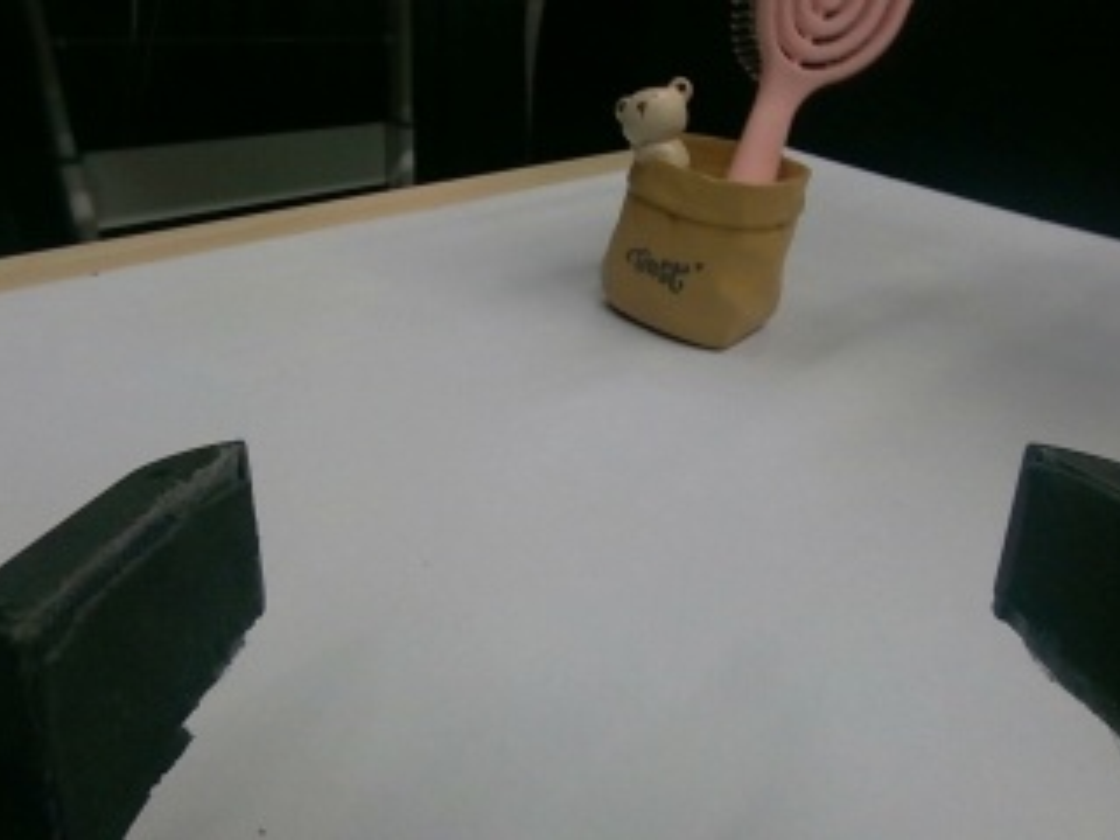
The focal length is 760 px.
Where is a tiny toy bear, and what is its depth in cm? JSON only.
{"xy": [656, 110], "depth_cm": 31.5}
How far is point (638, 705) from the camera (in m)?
0.179
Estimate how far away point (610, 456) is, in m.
0.267
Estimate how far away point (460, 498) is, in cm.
23.9
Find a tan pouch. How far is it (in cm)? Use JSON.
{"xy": [701, 236], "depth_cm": 31.8}
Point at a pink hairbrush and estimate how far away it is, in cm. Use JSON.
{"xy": [810, 43], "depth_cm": 32.1}
